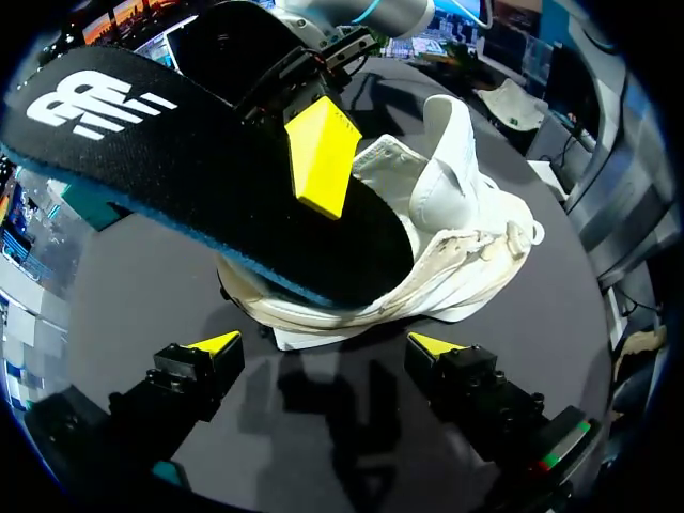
Do you think the white shoe near (455, 241) or the spot at (468, 294) is closer to the camera?
Answer:
the white shoe near (455, 241)
I'm trying to figure out if the spot at (201, 336) or the spot at (522, 213) is closer to the camera. Which?
Answer:
the spot at (522, 213)
Is it the spot at (266, 388) or the spot at (249, 294) that's closer to the camera?
Answer:
the spot at (249, 294)
